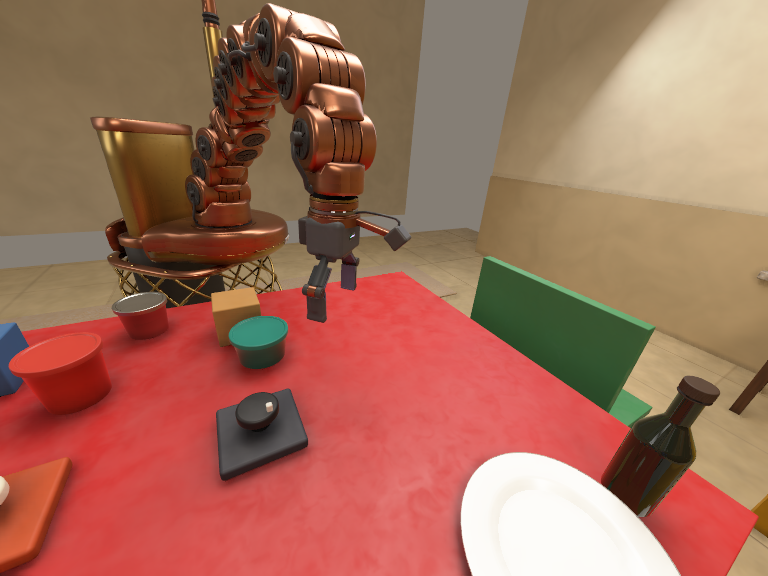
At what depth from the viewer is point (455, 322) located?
74.6 centimetres

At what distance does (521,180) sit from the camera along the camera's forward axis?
3.02m

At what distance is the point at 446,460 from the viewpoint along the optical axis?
413mm

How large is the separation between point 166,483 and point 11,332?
395 millimetres

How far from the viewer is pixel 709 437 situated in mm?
1384

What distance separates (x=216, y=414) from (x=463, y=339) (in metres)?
0.50

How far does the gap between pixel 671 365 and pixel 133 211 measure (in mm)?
2812

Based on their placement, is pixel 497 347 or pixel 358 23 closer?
pixel 497 347

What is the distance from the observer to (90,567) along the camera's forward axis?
29.0 cm

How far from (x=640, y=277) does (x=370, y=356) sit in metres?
2.62

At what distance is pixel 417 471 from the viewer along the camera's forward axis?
39.7 cm

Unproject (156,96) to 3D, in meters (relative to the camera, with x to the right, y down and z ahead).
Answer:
(-2.517, -2.118, 3.274)

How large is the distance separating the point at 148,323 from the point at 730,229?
9.655 feet

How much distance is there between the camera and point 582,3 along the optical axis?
7.681 ft

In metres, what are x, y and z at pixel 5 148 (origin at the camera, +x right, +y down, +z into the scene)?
(-3.724, -1.373, 2.912)

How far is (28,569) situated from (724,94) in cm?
318.0

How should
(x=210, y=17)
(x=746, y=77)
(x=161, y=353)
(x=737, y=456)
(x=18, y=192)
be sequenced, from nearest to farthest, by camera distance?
1. (x=161, y=353)
2. (x=210, y=17)
3. (x=737, y=456)
4. (x=746, y=77)
5. (x=18, y=192)

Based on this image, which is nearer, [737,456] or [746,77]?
[737,456]

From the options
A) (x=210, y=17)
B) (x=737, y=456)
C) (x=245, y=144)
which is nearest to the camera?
(x=245, y=144)

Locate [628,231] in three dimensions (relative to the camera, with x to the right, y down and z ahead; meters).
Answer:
(1.900, -0.439, 2.300)

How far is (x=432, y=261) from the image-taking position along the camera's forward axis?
3.30 metres

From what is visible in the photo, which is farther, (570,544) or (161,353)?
(161,353)

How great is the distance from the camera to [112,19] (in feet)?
9.54
